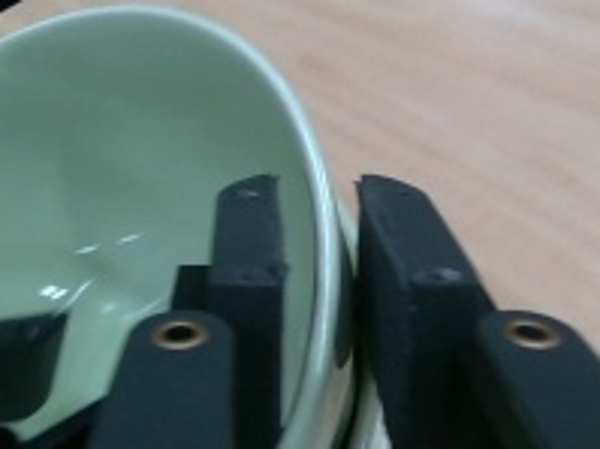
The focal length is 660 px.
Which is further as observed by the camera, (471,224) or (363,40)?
(363,40)

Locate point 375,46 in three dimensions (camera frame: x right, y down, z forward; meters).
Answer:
(0.036, -0.087, 0.318)

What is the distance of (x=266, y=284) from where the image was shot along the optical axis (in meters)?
0.075

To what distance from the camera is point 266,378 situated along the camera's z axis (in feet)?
0.245

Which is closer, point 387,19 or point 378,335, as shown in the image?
point 378,335

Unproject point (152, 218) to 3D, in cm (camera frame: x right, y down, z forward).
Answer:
(-3.9, -0.2, 17.2)

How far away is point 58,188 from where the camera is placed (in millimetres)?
165

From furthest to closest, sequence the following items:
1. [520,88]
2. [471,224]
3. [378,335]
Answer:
[520,88] → [471,224] → [378,335]

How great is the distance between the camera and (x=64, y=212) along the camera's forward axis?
169 millimetres

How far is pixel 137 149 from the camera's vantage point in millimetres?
164

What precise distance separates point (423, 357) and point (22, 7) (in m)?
0.347

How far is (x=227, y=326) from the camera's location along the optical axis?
71mm

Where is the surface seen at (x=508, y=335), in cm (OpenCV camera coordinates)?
(2.2, 1.2, 7.1)

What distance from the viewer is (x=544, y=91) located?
294mm

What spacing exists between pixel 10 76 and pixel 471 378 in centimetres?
12.3

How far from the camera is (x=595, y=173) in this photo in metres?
0.263

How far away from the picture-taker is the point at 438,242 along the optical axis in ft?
0.270

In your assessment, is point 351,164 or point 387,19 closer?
point 351,164

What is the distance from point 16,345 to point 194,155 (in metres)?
0.074

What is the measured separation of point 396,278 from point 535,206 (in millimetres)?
193

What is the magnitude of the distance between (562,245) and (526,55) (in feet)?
0.369

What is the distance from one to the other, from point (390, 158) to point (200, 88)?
5.42 inches

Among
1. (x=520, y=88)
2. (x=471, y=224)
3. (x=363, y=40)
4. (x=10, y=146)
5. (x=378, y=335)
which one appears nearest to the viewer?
(x=378, y=335)
